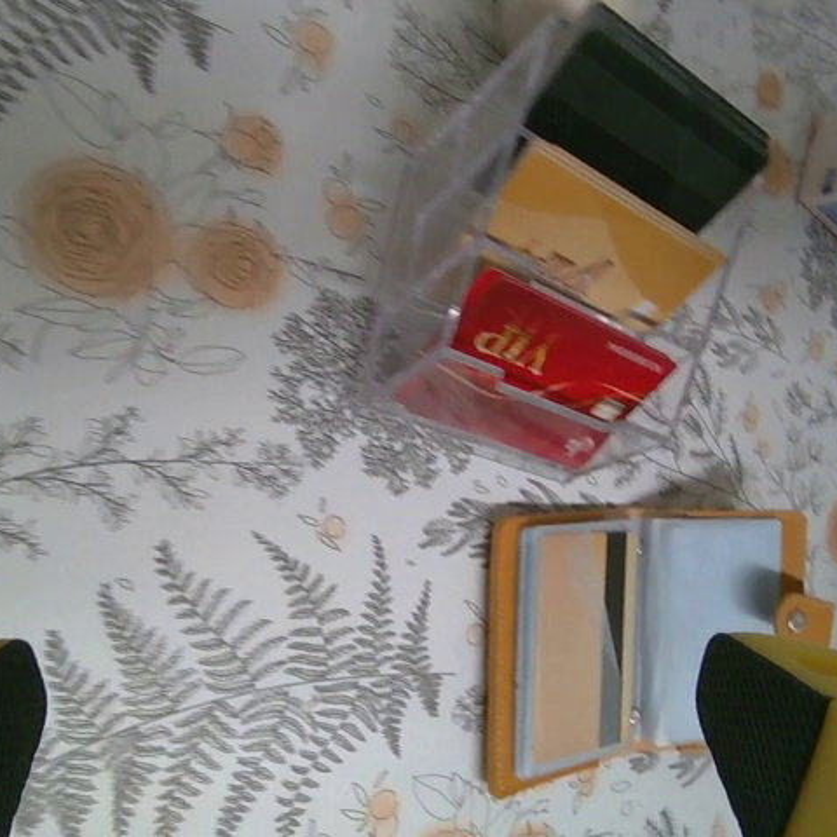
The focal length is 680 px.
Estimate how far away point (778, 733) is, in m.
0.08
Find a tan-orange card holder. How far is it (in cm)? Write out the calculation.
Location: (623, 588)
Edge pixels: (648, 510), (663, 747)
Size in pixels = √((663 - 648)² + (747 - 510)²) = 237 px
Actual size ≈ 10.1 cm
Depth = focal length · actual size / size in pixels = 680 · 10.1 / 237 = 29.0 cm
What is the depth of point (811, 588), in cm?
35.8
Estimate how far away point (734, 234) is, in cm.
32.6
